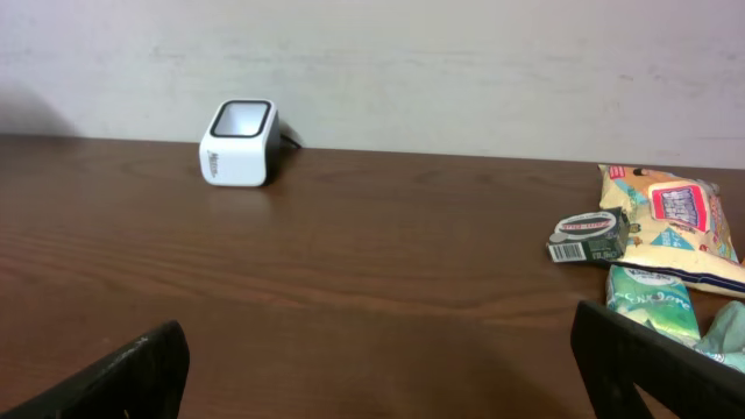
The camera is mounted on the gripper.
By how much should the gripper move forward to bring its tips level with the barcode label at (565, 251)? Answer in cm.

24.2 centimetres

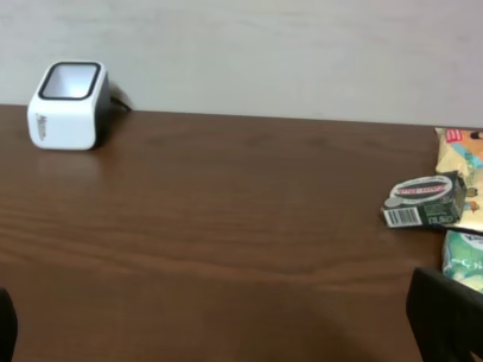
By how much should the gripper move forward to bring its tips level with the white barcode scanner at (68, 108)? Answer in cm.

39.1 centimetres

